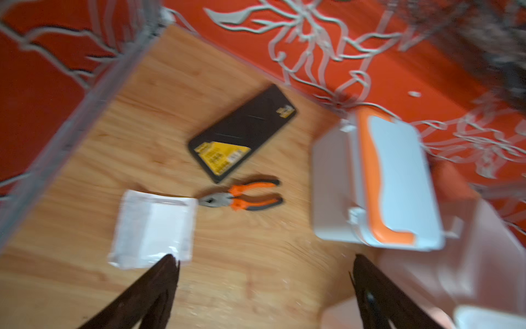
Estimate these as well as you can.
Query: If we only count the gripper's forward direction, how far is the black case near (x=251, y=125) from the fingertips? Reply in plain English.
Result: The approach depth from the fingertips to the black case near (x=251, y=125) is about 309 millimeters.
Query: Distance from the end of the fingers to the pliers near (x=223, y=199), please. Reply in plain English.
Result: Right now, the pliers near (x=223, y=199) is 240 millimeters from the gripper tips.
Query: Must the end effector translate rightward to align with the black case near (x=251, y=125)?
Result: No.
